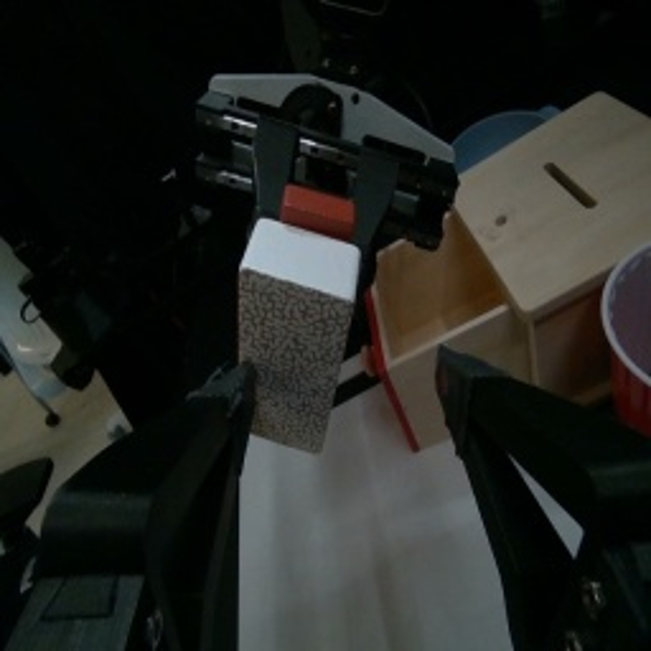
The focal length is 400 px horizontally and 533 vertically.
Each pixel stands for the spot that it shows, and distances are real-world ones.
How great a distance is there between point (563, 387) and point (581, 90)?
0.41m

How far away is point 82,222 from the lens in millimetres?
669

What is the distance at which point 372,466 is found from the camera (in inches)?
14.73

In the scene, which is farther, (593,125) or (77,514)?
(593,125)

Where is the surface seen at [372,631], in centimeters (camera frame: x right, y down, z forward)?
(3.6, 17.2, 29.8)

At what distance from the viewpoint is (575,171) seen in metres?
0.31

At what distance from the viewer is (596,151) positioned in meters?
0.31

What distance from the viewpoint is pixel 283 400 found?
152 mm

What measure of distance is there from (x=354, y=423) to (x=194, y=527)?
0.31 meters

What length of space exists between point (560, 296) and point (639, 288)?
0.165 ft

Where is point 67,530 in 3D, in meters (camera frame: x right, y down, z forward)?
(-0.046, 0.027, 0.070)

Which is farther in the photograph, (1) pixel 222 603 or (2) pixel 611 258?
(1) pixel 222 603

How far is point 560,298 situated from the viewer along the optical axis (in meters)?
0.26

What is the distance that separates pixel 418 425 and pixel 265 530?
0.547 ft

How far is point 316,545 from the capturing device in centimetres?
35.4

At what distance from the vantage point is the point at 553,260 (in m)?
0.28

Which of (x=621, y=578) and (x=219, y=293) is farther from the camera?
(x=219, y=293)
